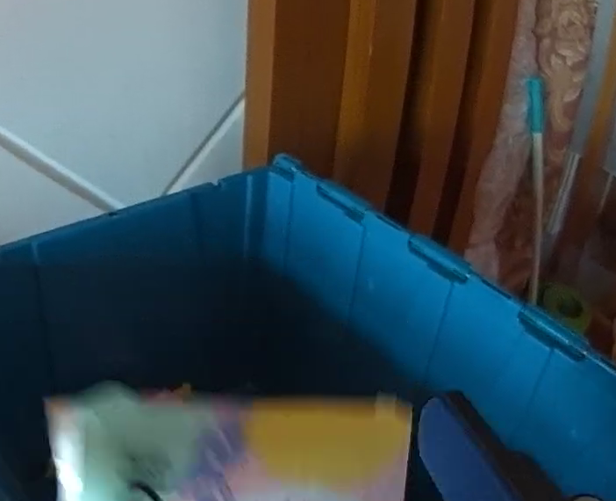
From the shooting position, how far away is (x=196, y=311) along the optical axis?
597mm

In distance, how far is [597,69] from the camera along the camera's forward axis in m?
1.169

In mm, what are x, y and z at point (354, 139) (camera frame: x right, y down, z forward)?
(67, -154, 750)

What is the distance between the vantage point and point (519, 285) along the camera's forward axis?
126.9 cm

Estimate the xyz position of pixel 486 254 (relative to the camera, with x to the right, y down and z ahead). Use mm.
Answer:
(391, 10, 1135)

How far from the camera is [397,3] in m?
0.656

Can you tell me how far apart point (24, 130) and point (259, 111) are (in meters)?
0.301

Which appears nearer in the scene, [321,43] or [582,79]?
[321,43]

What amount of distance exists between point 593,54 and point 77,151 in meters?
1.195

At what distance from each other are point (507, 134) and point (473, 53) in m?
0.213

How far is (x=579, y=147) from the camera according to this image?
1.315m

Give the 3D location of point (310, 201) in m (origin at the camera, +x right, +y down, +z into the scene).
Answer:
(0.003, -0.050, 0.558)

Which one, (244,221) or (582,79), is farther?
(582,79)

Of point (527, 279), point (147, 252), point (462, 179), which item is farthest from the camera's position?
point (527, 279)

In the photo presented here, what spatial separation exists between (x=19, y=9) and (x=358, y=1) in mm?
421

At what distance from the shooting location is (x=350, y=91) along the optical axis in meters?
0.721

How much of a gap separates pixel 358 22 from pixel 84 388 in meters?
0.557

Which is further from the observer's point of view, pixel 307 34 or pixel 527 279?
pixel 527 279

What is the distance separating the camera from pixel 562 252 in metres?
1.489

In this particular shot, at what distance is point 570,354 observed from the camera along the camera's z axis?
1.253 ft

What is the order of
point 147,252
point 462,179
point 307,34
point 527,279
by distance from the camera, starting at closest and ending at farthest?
point 147,252 < point 307,34 < point 462,179 < point 527,279

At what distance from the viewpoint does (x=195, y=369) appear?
0.633 metres

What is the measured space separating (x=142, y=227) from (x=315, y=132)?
320mm
